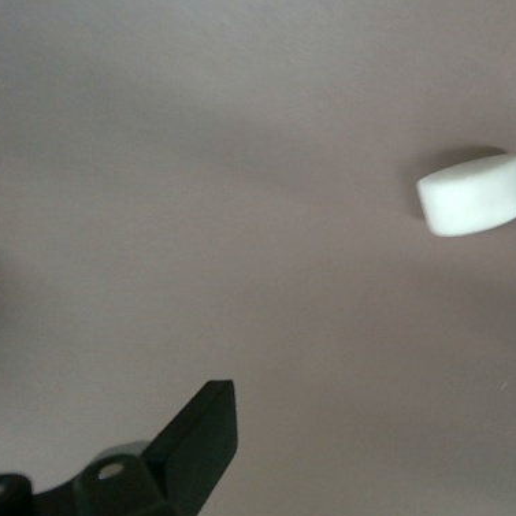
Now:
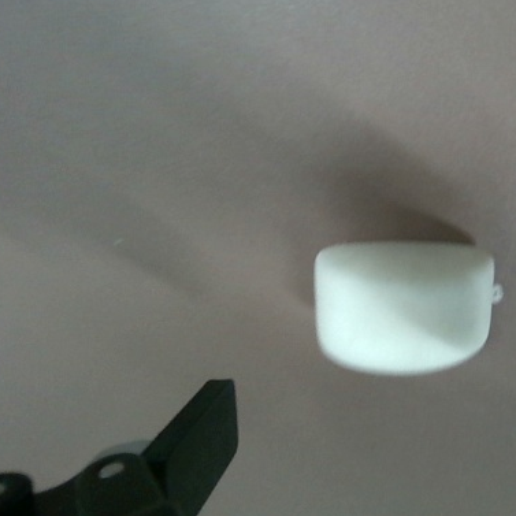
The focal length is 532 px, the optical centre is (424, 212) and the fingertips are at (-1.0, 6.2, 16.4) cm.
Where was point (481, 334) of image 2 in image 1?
out of view
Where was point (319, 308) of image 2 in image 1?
[426, 210]
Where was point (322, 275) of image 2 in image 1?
[422, 191]
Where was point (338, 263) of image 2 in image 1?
[431, 182]
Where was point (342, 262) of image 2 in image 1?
[433, 180]
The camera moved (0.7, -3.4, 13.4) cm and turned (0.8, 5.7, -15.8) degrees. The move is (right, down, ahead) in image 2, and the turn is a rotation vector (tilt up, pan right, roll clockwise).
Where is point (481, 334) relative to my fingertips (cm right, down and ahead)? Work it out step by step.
In image 1: out of view, so can't triangulate
Depth by eye: about 18.6 cm
Right of the camera = (x - centre x) * depth / focal length = (481 - 424) * 18.6 / 532 = 2.0 cm
Down from the camera = (y - centre y) * depth / focal length = (334 - 212) * 18.6 / 532 = 4.3 cm
Offset = (right, down, depth) - fingertips = (2.0, 4.3, 18.6) - (-1.0, 6.2, 16.4) = (3.0, -1.9, 2.2) cm
If I closed now, would that point be between the fingertips? no
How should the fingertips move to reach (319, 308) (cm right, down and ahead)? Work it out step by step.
In image 1: (426, 210)
Lens distortion: small
Without the rotation = (426, 210) rotated by (-0.8, -5.7, 15.8) degrees = (373, 211)
Disparity in y = 211 - 308 = -97 px
Pixels from centre = 211 - 212 = -1 px
Depth = (focal length * move down - pixels from centre * move ahead) / disparity = (532 * (-3.4) - (-1) * 13.4) / (-97) = (-1808.8 - (-13.4)) / (-97) = -1795.4 / (-97) = 18.5 cm
Right of the camera = (x - centre x) * depth / focal length = (319 - 424) * 18.5 / 532 = -3.7 cm
Down from the camera = (y - centre y) * depth / focal length = (308 - 212) * 18.5 / 532 = 3.3 cm
Offset = (right, down, depth) - fingertips = (-3.7, 3.3, 18.5) - (-1.0, 6.2, 16.4) = (-2.7, -2.9, 2.1) cm
If I closed now, would that point be between the fingertips? no
